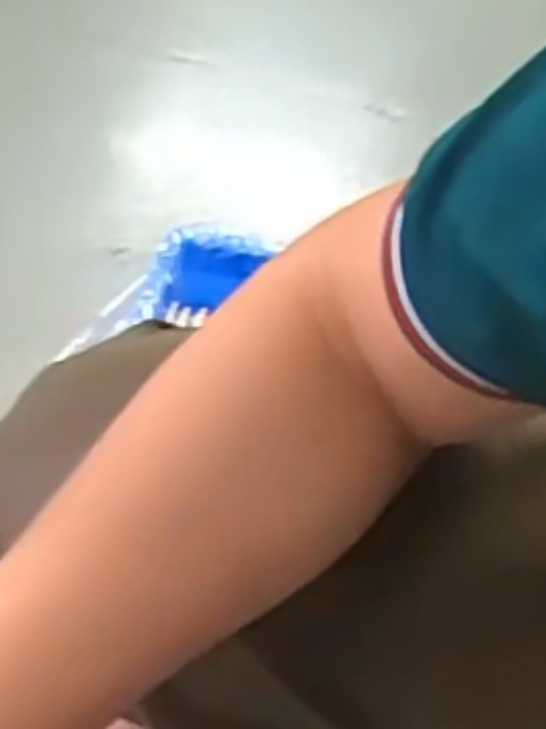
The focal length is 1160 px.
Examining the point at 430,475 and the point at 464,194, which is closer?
the point at 464,194

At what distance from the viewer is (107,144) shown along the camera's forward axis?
4.138ft

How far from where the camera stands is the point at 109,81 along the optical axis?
1.26 meters

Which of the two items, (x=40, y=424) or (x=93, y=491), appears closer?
(x=93, y=491)

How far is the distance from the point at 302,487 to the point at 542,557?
0.12m

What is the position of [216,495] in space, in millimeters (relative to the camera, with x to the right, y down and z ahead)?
(-18, 42, 382)

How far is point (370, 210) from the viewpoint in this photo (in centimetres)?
40.0

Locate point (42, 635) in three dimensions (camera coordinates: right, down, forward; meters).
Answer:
(-0.067, 0.079, 0.359)

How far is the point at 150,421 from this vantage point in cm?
37.4

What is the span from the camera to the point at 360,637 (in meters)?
0.47

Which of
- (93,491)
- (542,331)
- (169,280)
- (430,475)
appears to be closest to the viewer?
(542,331)

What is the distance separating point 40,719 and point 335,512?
0.11 meters

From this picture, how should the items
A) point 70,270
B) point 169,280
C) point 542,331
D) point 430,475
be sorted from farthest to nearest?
point 70,270
point 169,280
point 430,475
point 542,331

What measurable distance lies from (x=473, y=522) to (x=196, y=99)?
93.9cm

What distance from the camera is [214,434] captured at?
378 mm

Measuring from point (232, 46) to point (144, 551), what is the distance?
1032mm

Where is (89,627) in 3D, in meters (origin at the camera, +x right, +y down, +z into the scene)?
(-0.055, 0.078, 0.368)

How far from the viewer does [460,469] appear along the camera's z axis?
0.46m

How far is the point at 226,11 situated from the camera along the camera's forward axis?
4.312ft

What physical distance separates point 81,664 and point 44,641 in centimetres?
1.4

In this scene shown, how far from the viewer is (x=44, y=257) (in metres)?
1.20

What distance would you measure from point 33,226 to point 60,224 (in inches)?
1.05

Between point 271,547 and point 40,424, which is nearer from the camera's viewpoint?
point 271,547
